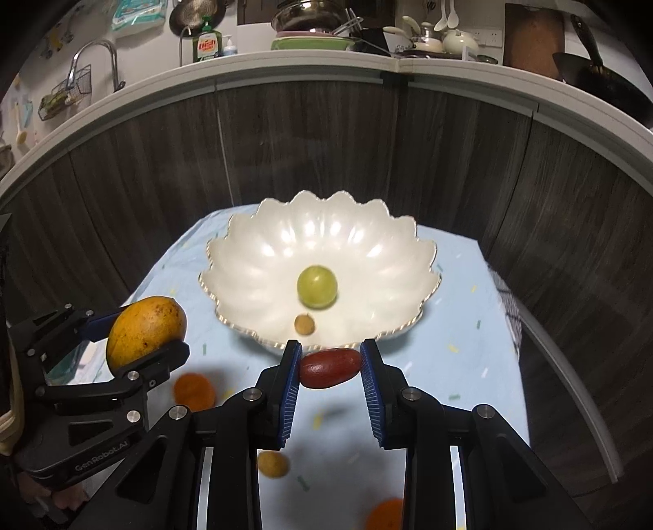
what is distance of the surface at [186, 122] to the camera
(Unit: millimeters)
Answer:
386
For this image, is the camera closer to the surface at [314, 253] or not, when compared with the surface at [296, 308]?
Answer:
No
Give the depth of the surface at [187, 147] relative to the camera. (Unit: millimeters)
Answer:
425
